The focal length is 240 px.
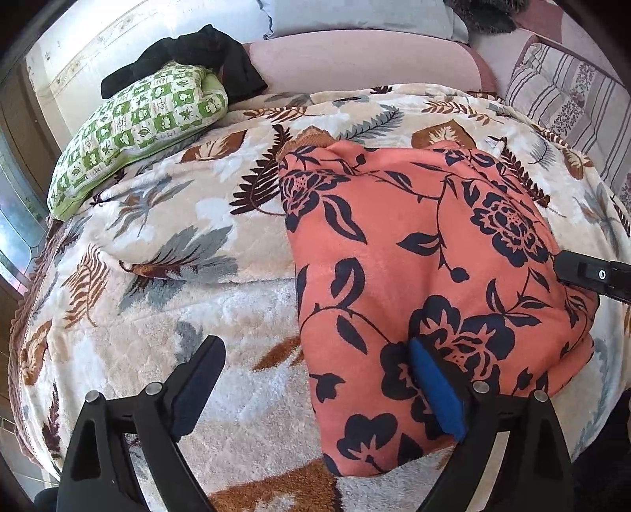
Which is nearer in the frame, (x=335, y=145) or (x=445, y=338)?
(x=445, y=338)

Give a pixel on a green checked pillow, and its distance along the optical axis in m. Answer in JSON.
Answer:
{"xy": [138, 126], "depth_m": 0.313}

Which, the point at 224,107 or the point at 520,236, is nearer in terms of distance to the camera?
the point at 520,236

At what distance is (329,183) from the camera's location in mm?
151

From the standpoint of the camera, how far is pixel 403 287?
11.7 centimetres

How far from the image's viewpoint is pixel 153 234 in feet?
0.82

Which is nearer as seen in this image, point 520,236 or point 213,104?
point 520,236

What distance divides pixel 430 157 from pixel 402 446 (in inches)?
8.54

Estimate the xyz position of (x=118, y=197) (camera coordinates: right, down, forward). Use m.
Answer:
(-0.368, -0.137, 0.329)

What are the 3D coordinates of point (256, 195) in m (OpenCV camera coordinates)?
(-0.066, -0.087, 0.264)

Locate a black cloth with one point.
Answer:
[197,51]

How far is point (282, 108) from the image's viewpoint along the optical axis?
1.457ft

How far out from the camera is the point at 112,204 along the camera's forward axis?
31.9 cm

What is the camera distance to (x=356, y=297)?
4.40 inches

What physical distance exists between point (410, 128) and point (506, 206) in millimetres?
267

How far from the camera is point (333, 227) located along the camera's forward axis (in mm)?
134

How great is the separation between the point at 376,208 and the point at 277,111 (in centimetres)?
44.9

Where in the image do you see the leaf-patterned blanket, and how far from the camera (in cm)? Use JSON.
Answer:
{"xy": [178, 276], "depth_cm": 18.8}

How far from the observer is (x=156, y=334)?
16.7 centimetres

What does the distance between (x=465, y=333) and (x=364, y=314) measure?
0.06 m

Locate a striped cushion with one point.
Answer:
[560, 91]
